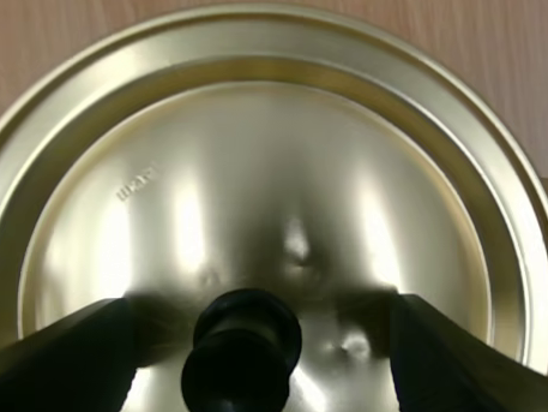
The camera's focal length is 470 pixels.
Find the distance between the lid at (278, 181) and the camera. Roughly 13.2 centimetres
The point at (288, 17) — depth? Roughly 12.5 centimetres
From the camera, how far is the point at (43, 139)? Roughly 13.2 centimetres
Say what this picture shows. A close-up from above of a round, shiny gold-coloured metal object that looks like a lid, with a black knob and dark gripper fingers at the bottom, on a wood-grain surface.
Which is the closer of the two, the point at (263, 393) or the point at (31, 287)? The point at (263, 393)
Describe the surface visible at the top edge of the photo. It is a light brown surface with a wood-grain look.
